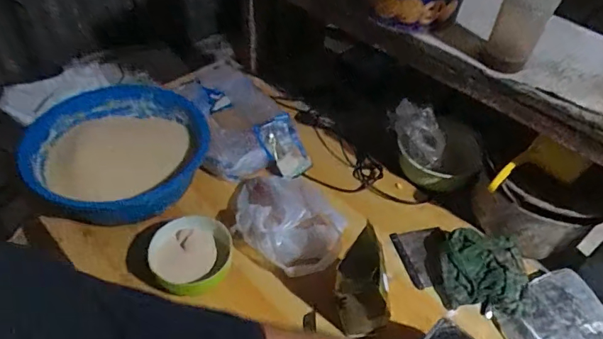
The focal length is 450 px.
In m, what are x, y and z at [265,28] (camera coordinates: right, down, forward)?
(-0.090, -0.354, 1.135)

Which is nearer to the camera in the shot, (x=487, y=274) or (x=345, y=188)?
(x=487, y=274)

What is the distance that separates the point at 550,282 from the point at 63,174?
0.924 m

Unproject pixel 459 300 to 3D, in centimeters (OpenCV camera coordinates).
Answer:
(26.6, 22.0, 76.4)

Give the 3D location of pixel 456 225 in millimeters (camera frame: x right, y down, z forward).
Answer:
(296, 106, 866)

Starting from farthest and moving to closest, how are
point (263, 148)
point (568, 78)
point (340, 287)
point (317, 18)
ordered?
point (317, 18) → point (263, 148) → point (568, 78) → point (340, 287)

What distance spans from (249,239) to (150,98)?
367mm

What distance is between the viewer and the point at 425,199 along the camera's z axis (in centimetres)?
94.6

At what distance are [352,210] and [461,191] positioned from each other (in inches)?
9.11

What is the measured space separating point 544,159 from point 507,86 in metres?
0.186

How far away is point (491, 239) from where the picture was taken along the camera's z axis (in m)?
0.811

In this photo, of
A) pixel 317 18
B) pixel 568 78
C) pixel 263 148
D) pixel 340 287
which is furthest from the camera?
pixel 317 18

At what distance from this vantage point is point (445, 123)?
3.420ft

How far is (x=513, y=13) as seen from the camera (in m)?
0.681

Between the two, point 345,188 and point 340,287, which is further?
point 345,188

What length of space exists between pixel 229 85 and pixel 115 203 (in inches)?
15.72

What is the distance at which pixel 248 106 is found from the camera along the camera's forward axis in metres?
1.055

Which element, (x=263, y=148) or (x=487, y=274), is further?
(x=263, y=148)

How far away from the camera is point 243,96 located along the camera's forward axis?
103.7cm

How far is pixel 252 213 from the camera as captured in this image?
2.603ft

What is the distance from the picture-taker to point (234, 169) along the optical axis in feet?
2.952

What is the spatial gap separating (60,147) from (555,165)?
3.028 feet

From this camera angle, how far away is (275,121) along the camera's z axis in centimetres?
92.7
